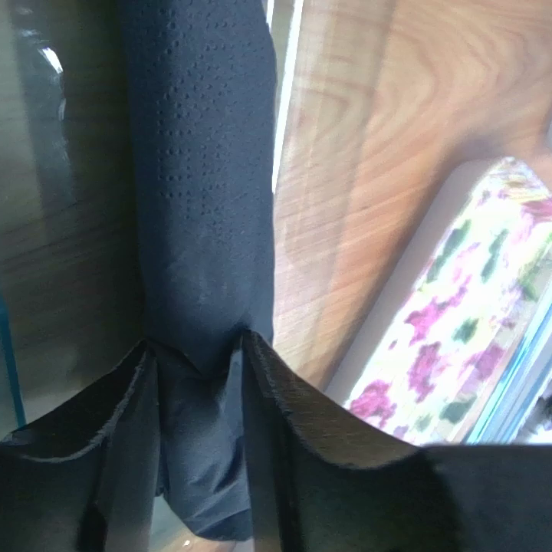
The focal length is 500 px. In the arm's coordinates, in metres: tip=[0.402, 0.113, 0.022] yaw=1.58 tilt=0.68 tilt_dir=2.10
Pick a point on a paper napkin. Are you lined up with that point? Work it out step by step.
Paper napkin: pixel (198, 161)
Spot straight below the gripper: (182, 324)
Error right in the picture ≈ -0.007 m (measured in the arm's xy plane; from this camera angle, the point appears right of the landing spot)
Error up in the picture ≈ 0.061 m
Picture right, in the arm's axes = (cos(yaw), sin(yaw)) = (cos(1.58), sin(1.58)) = (-0.009, 1.000)
Picture up, in the arm's axes = (-sin(yaw), cos(yaw)) = (-1.000, -0.009)
Move = error right × picture right + error up × picture up = -0.007 × (-0.009, 1.000) + 0.061 × (-1.000, -0.009) = (-0.061, -0.008) m
Target = tip + move = (0.402, 0.113) + (-0.061, -0.008) = (0.341, 0.105) m
Distance to move = √((-0.061)² + (-0.008)²) = 0.062 m
Lined up (within 0.02 m)? 0.062 ≥ 0.02, so no
